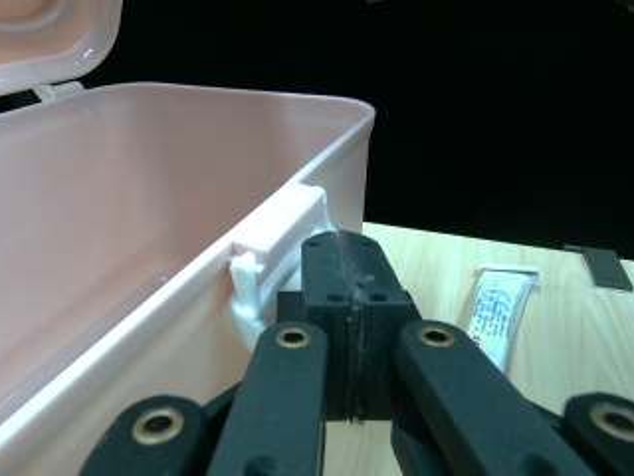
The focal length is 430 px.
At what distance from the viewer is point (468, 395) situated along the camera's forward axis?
5.7cm

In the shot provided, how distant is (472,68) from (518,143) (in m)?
0.147

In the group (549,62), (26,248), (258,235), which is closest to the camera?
(258,235)

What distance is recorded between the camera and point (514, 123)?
0.711m

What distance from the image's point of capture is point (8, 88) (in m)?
0.202

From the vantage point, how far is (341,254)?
95mm

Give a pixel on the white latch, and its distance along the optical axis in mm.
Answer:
(274,246), 84 mm

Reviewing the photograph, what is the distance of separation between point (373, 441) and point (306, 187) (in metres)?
0.141

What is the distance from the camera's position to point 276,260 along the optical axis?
3.40 inches

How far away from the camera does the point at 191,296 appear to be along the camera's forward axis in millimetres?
75

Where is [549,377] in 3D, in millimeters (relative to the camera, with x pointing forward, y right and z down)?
(225, 120, 72)

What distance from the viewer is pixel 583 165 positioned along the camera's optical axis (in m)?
0.713

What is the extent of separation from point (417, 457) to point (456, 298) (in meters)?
0.225

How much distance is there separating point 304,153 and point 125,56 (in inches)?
36.07

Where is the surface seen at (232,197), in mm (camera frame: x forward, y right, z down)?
(250, -49, -24)

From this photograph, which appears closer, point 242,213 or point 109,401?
point 109,401

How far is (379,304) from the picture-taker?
2.98 inches

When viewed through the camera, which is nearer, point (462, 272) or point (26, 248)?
point (26, 248)
